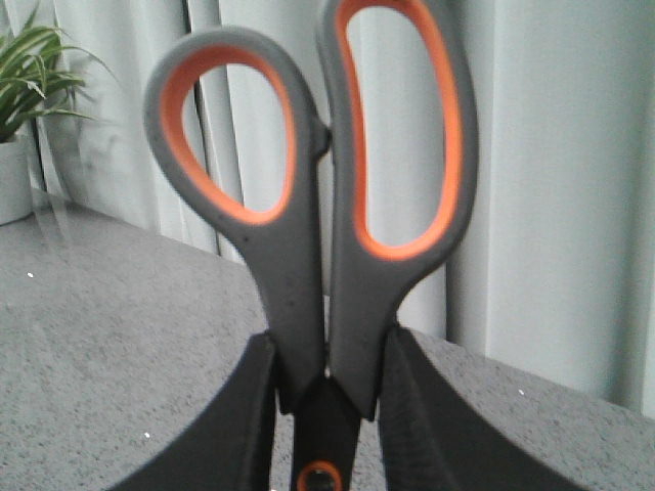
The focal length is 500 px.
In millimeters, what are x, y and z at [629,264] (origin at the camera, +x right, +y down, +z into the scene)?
(211, 21, 357)

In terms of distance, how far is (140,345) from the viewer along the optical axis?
0.461 meters

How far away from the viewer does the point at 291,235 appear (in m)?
0.110

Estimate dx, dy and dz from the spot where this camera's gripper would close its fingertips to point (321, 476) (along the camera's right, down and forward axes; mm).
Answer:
(-3, 27, 6)

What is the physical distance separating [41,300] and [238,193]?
246 millimetres

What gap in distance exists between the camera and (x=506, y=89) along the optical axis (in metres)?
0.348

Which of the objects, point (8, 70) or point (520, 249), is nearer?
point (520, 249)

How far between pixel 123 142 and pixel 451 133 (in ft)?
2.392

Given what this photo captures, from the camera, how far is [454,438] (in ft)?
0.234

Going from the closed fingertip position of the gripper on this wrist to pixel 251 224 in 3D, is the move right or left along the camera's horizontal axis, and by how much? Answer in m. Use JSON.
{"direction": "left", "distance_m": 0.018}

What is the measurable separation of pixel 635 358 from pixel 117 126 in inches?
27.91

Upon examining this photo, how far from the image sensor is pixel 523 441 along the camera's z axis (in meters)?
0.329

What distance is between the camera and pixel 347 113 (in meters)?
0.112

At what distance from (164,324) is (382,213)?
24.1cm

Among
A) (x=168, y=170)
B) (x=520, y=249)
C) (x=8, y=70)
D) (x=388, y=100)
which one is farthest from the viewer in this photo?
(x=8, y=70)

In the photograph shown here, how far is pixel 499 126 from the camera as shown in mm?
358

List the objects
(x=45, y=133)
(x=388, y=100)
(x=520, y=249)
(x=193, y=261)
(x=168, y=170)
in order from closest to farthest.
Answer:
(x=168, y=170) → (x=520, y=249) → (x=388, y=100) → (x=193, y=261) → (x=45, y=133)

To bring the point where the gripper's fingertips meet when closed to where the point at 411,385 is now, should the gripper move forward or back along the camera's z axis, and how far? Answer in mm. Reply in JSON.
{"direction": "back", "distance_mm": 31}

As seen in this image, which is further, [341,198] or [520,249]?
[520,249]

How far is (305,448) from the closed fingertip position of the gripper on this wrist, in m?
0.020

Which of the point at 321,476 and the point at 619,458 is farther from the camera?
the point at 619,458

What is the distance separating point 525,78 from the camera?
33.9 centimetres

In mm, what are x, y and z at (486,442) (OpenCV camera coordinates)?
(22, 29, 70)

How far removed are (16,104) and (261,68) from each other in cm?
84.2

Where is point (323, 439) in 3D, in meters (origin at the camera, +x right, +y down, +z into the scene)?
(-0.002, 0.048, 0.118)

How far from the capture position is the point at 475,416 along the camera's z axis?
77 millimetres

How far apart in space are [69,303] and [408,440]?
1.818 feet
